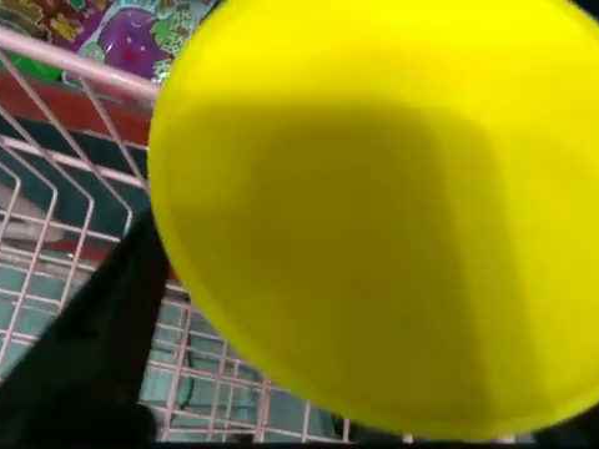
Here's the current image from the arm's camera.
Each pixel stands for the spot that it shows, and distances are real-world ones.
Euclidean pixel <85, 106>–pixel <174, 25>	112 millimetres.
pixel <124, 50> observed depth	371 millimetres.
pixel <177, 38> / pixel <124, 50> distance	50 millimetres.
pixel <82, 44> depth estimate	368 millimetres.
pixel <86, 31> camera range	373 millimetres.
pixel <106, 23> depth estimate	372 millimetres.
direct distance pixel <86, 31>–pixel <106, 23>	20 millimetres.
